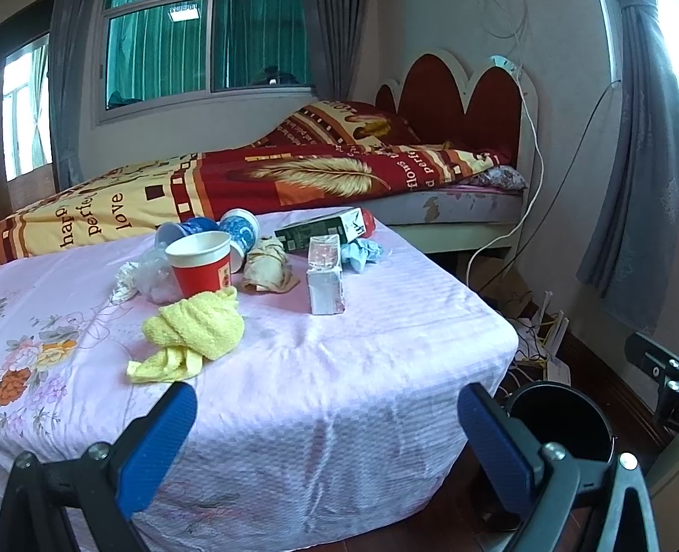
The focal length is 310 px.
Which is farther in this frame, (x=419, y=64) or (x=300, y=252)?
(x=419, y=64)

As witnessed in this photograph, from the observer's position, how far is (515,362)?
836 mm

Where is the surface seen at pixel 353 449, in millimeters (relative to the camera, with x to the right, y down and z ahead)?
(15, 161, 257)

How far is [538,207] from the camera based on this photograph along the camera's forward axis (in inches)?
37.93

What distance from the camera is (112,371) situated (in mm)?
229

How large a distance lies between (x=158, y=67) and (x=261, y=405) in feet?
7.819

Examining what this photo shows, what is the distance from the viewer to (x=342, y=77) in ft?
6.156

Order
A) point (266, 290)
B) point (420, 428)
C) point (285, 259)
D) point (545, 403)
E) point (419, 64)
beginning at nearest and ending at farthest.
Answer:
1. point (420, 428)
2. point (266, 290)
3. point (285, 259)
4. point (545, 403)
5. point (419, 64)

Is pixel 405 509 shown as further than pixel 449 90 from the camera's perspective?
No

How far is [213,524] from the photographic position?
26.4 cm

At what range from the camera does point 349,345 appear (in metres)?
0.277

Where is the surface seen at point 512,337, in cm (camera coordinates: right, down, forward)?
(18.2, 6.1, 28.6)

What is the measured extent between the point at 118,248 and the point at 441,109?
1463 mm

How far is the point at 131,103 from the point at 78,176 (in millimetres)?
627

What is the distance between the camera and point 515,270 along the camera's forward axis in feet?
3.332

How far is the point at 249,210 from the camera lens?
26.73 inches

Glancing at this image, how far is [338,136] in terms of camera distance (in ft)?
4.780

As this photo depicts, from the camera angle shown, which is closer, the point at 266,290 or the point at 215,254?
the point at 215,254

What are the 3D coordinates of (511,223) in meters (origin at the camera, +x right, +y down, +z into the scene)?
(0.630, -0.201, 1.006)

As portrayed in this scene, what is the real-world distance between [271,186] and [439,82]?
117.6cm

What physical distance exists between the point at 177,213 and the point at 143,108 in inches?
66.64

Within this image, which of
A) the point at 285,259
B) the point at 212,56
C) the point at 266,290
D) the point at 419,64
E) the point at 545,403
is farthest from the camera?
the point at 212,56

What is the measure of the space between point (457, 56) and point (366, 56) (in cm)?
96.6
